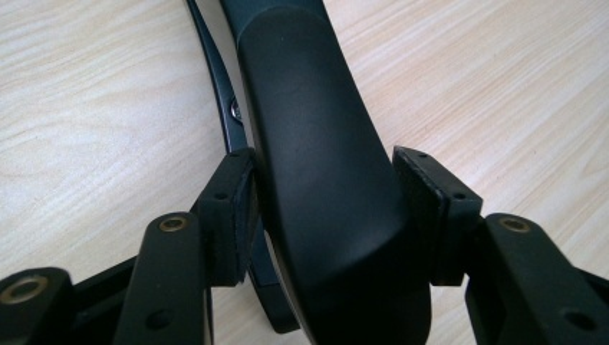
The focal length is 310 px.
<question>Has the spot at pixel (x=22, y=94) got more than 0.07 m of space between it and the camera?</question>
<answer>yes</answer>
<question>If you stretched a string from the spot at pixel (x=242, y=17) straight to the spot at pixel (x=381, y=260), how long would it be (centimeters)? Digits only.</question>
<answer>8.4</answer>
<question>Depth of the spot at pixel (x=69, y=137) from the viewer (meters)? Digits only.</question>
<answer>0.150</answer>
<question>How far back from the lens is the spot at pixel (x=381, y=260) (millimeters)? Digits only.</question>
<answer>79</answer>
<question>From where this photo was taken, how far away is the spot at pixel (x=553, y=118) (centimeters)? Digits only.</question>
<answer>21.0</answer>
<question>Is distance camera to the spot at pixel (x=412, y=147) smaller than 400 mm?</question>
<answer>yes</answer>
